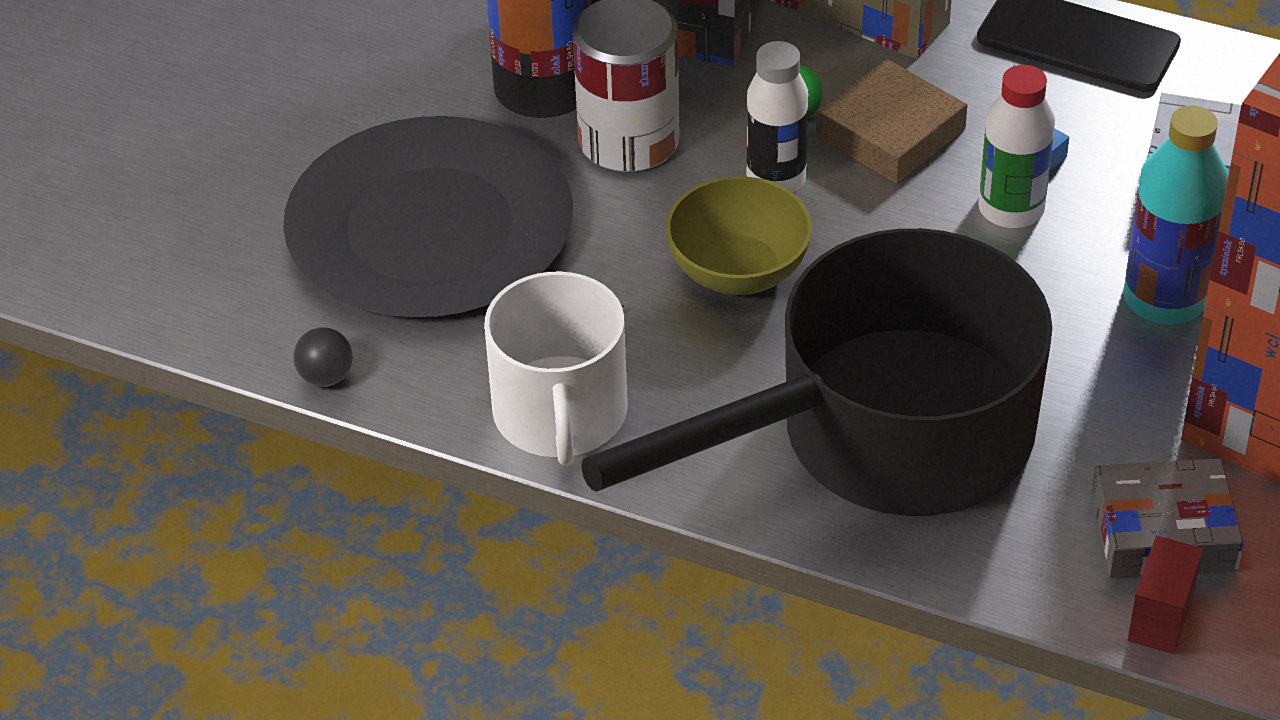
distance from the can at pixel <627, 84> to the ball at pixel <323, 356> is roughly 0.3 meters
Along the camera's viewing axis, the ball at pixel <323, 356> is 1.8 meters out.
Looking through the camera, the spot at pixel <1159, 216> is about 1.8 meters away.
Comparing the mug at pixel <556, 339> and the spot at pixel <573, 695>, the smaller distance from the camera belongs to the mug at pixel <556, 339>.
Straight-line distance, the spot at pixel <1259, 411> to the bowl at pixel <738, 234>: 0.4 meters.
